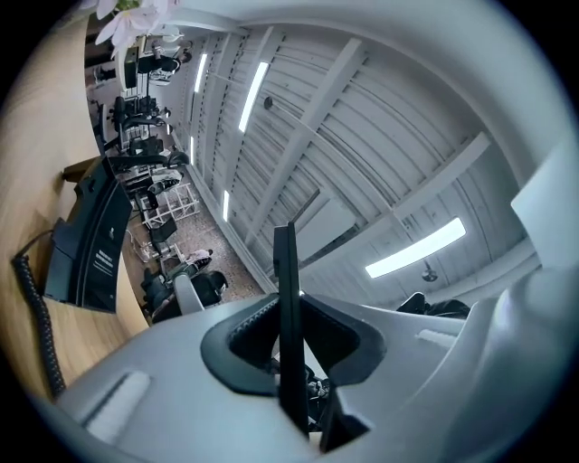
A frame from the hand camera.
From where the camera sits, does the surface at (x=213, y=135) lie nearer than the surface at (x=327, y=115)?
No.
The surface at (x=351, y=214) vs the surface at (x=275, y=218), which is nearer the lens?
The surface at (x=351, y=214).
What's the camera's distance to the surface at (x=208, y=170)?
14.3 feet.
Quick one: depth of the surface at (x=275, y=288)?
12.7 feet.
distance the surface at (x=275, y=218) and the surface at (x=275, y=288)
6.9 feet.
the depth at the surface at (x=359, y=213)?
6.2 feet.
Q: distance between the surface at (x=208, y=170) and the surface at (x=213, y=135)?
4.4 feet.
